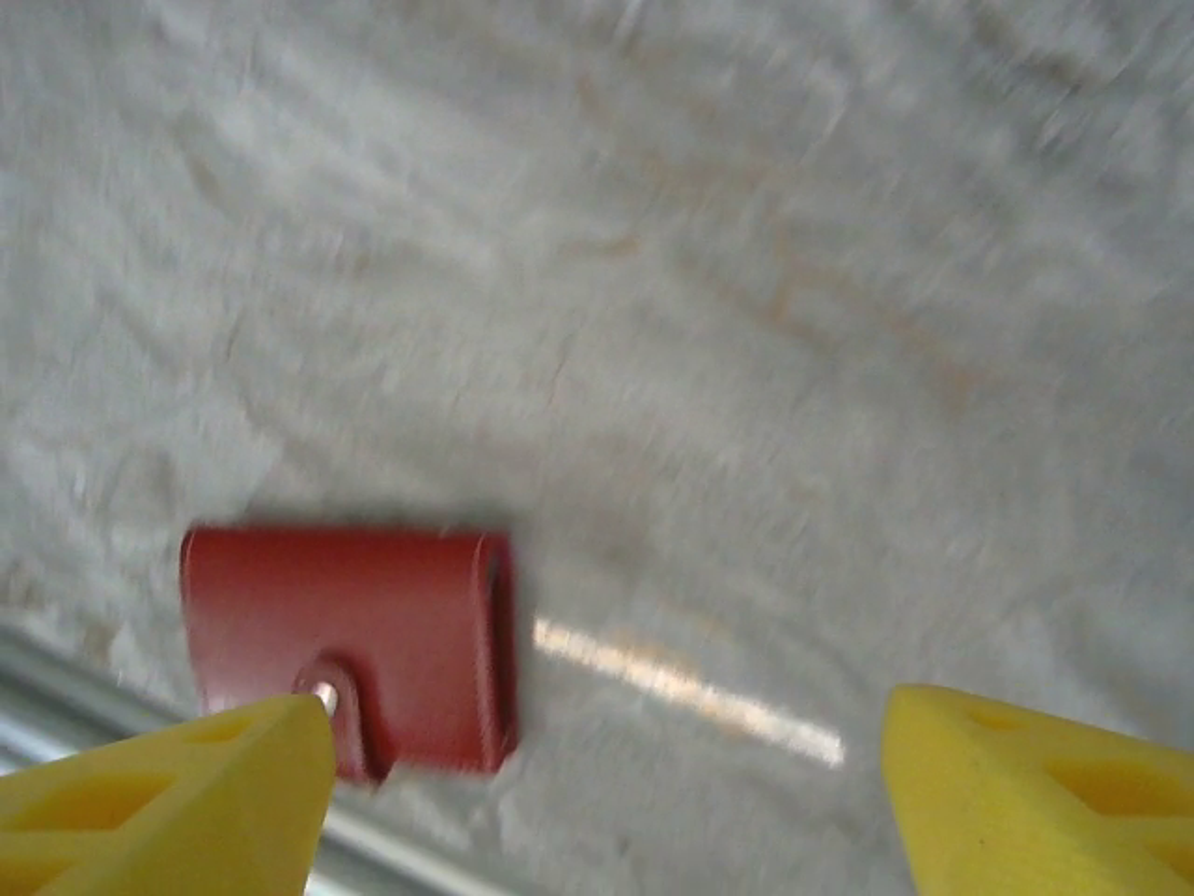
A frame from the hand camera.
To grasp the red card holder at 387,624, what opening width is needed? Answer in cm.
around 10.6 centimeters
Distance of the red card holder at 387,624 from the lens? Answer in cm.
around 21.6 centimeters
